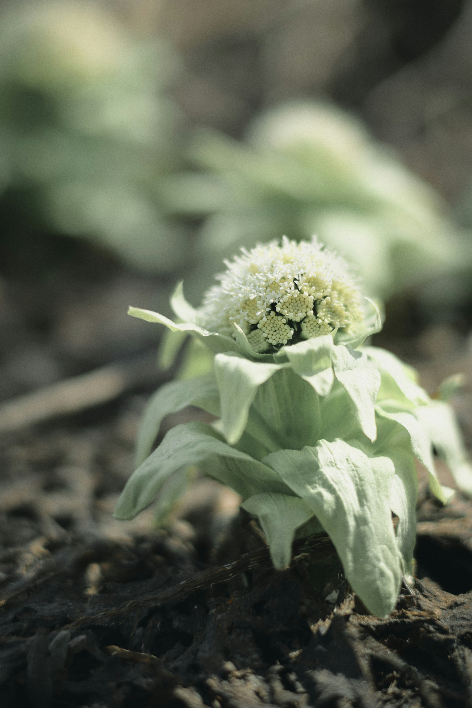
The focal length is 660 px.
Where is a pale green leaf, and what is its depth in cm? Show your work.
Position in the image: (350, 513)
Opposite edges: (316, 444), (395, 601)
Apparent size = sqrt((395 - 316)**2 + (601 - 444)**2) = 176 px
Physical size ~ 6.7 cm
Depth = focal length * physical size / apparent size = 660 * 6.7 / 176 = 25.1 cm
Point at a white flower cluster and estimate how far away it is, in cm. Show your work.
Position in the image: (283, 294)
Opposite edges: (202, 304), (357, 286)
Apparent size = sqrt((357 - 202)**2 + (304 - 286)**2) = 156 px
Physical size ~ 6.6 cm
Depth = focal length * physical size / apparent size = 660 * 6.6 / 156 = 27.9 cm
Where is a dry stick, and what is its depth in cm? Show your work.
Position in the image: (207, 578)
Opposite edges: (65, 627), (330, 540)
Apparent size = sqrt((330 - 65)**2 + (627 - 540)**2) = 279 px
Physical size ~ 11.9 cm
Depth = focal length * physical size / apparent size = 660 * 11.9 / 279 = 28.2 cm
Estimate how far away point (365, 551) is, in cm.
24.5
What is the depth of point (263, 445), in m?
0.298
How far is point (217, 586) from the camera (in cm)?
28.1
